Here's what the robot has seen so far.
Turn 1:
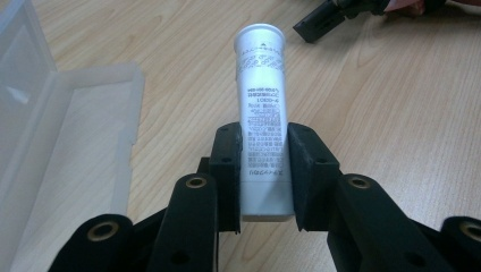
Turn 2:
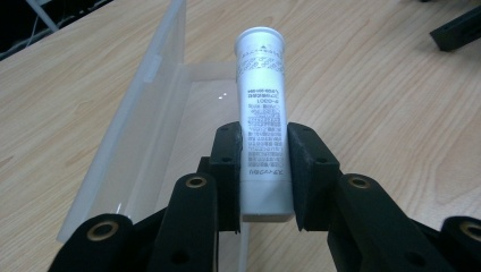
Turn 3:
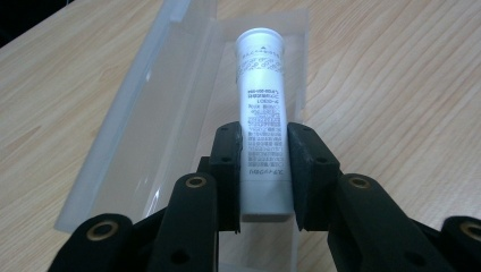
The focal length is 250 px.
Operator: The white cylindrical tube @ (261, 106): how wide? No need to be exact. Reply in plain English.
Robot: That'd be about 2 centimeters.
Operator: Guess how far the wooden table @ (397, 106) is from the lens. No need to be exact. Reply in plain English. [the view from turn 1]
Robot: About 19 centimeters from the camera.
